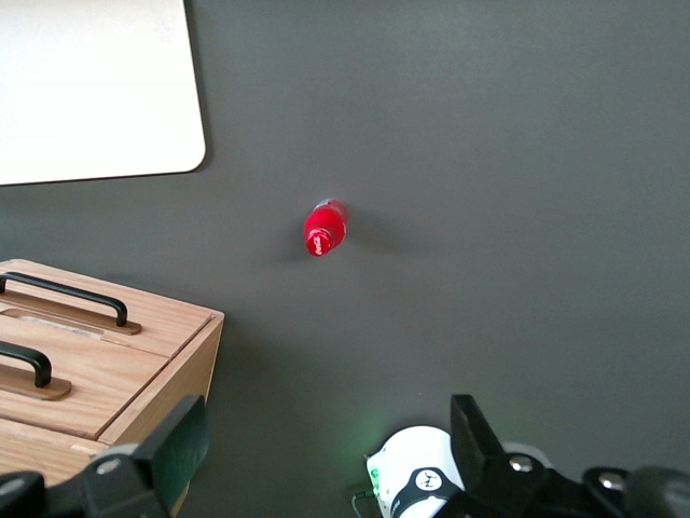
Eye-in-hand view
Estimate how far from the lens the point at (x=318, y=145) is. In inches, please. Roughly 23.4 in.
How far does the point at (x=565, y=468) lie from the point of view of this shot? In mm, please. Approximately 746 mm.
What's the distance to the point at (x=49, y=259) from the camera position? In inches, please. It's roughly 25.1 in from the lens.
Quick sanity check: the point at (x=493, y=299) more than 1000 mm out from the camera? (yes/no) no
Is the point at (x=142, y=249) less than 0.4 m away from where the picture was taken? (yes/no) no
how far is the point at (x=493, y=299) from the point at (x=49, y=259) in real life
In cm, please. That's roughly 69.6 cm.
